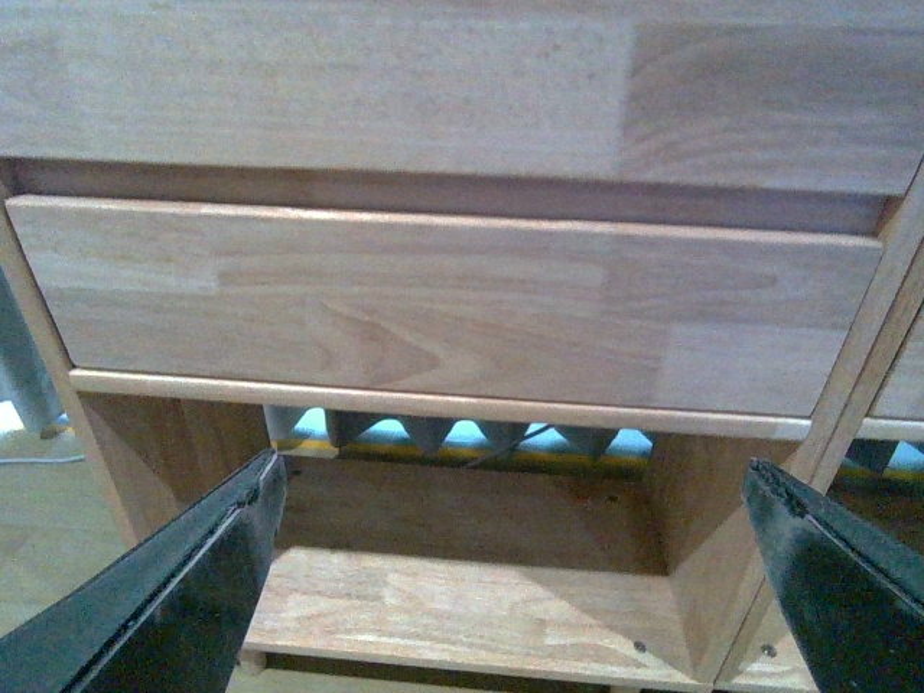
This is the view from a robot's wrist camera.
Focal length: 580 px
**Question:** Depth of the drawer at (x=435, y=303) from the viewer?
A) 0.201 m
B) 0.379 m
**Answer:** B

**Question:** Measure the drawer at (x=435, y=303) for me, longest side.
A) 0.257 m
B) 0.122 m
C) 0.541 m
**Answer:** C

